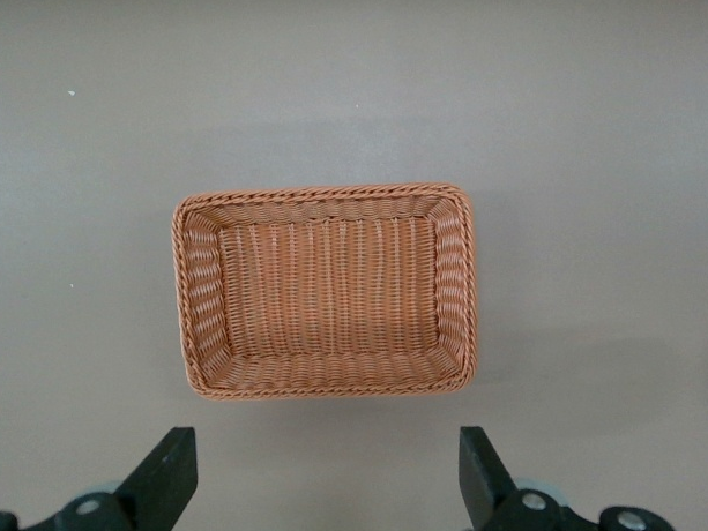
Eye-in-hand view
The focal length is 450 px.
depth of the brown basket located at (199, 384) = 0.527 m
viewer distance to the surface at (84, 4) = 0.545 m
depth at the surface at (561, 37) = 0.537 m
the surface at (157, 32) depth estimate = 0.546 m
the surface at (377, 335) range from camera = 0.575 m
